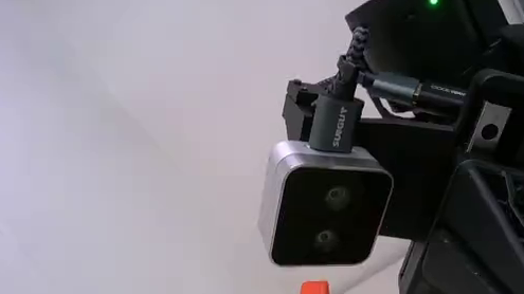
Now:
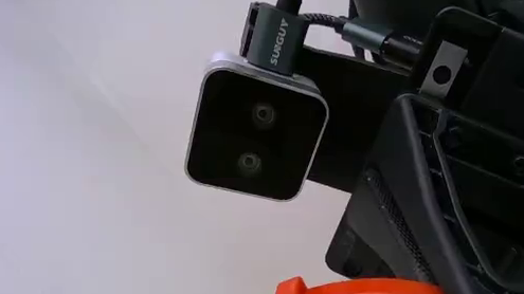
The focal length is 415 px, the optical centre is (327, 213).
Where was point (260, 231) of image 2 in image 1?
hidden
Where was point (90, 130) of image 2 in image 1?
[110, 132]
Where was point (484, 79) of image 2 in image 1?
moved
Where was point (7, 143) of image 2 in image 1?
[35, 146]
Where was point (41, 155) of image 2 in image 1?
[66, 158]
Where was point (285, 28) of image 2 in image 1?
moved
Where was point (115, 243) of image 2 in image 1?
[137, 241]
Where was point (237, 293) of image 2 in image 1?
[253, 289]
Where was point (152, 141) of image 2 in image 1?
[170, 141]
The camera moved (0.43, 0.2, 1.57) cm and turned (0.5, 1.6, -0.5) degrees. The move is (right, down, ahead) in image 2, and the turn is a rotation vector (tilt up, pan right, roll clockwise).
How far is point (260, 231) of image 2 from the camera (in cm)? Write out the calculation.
In image 1: hidden, so can't triangulate
Depth ≈ 97.3 cm
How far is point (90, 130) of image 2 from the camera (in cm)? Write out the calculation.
In image 1: (110, 132)
Lens distortion: small
With the camera's turn undone = (110, 132) rotated by (-0.5, -1.6, 0.5) degrees = (96, 133)
Parallax in x = 96 - 90 = 6 px, too small to triangulate
Depth ≈ 73.8 cm
